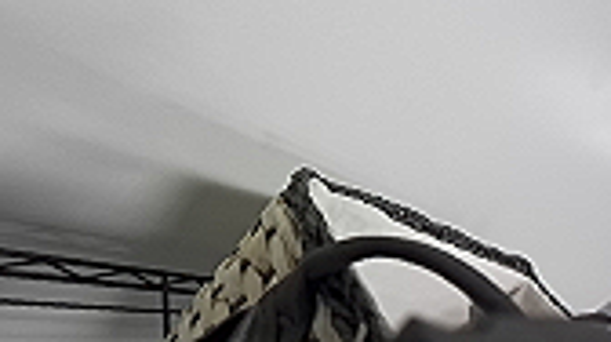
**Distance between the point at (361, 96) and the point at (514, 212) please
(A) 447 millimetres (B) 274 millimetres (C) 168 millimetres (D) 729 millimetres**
A

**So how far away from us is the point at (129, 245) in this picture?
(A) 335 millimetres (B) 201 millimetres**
A

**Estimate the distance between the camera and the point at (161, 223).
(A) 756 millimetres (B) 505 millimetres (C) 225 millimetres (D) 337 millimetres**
D

